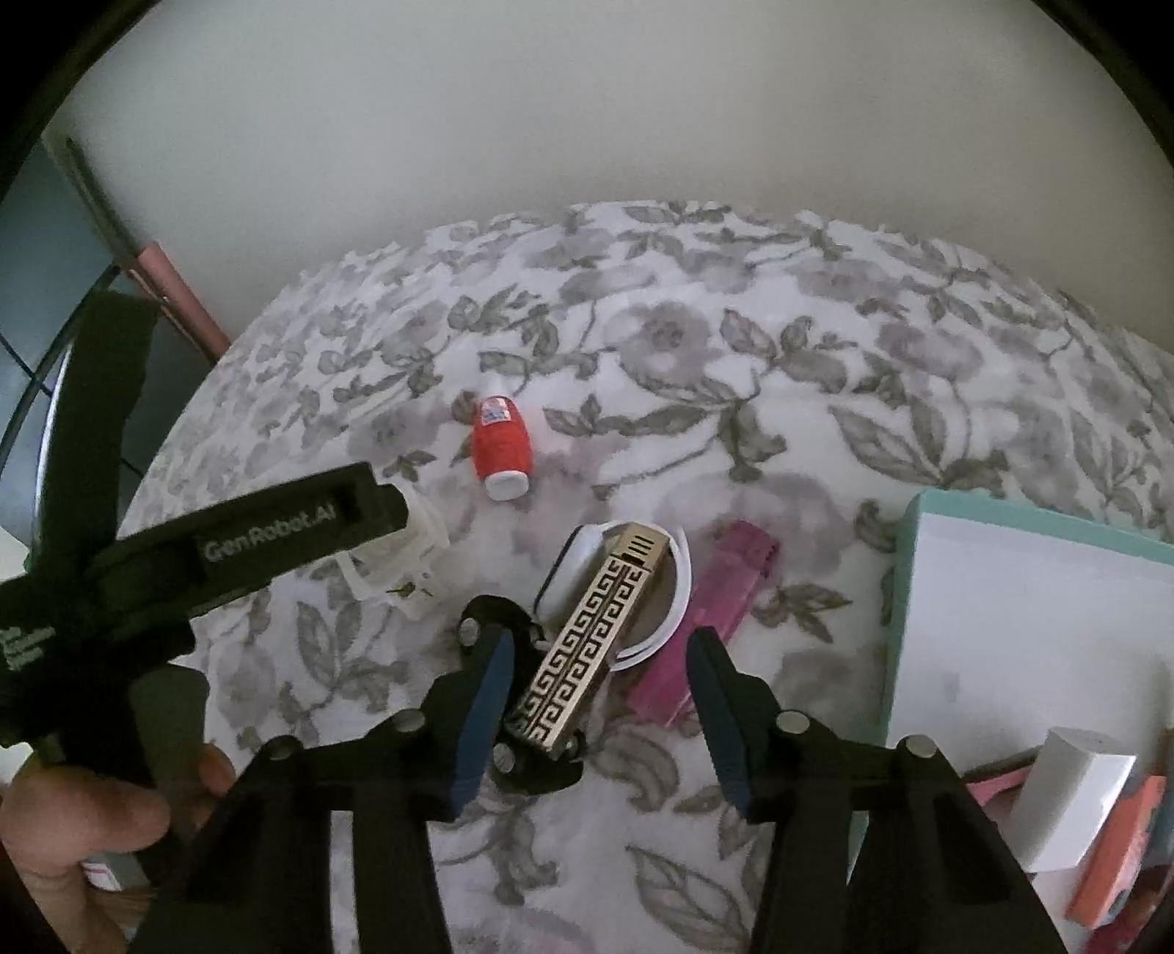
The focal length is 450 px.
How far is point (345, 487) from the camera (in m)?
0.108
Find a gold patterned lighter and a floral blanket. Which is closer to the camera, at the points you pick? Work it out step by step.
Gold patterned lighter: at (544, 717), depth ≈ 11.4 cm
Floral blanket: at (698, 365), depth ≈ 22.0 cm
Depths: 11.4 < 22.0
Answer: gold patterned lighter
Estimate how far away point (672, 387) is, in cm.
21.8
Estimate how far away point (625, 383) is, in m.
0.226
